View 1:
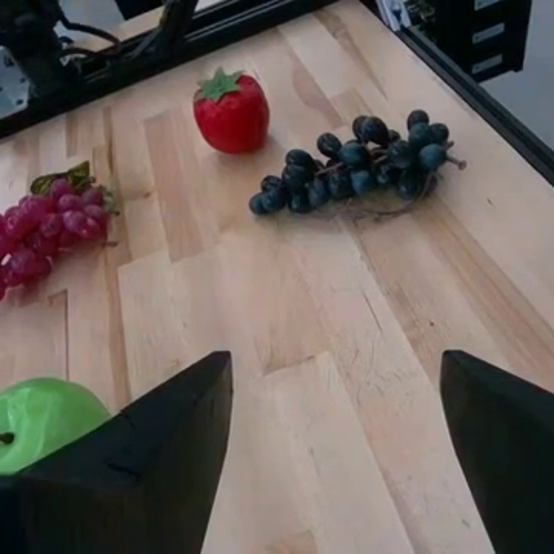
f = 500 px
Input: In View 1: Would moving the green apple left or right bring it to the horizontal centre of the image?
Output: right
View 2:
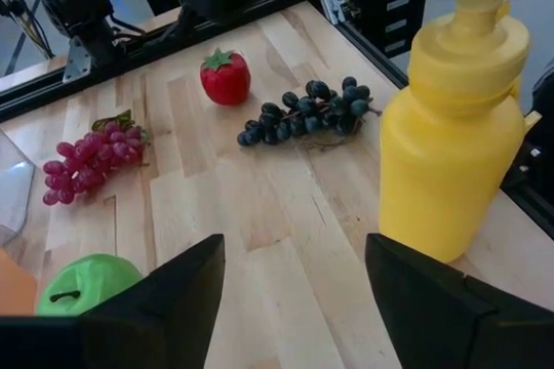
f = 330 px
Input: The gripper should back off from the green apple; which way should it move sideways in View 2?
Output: right
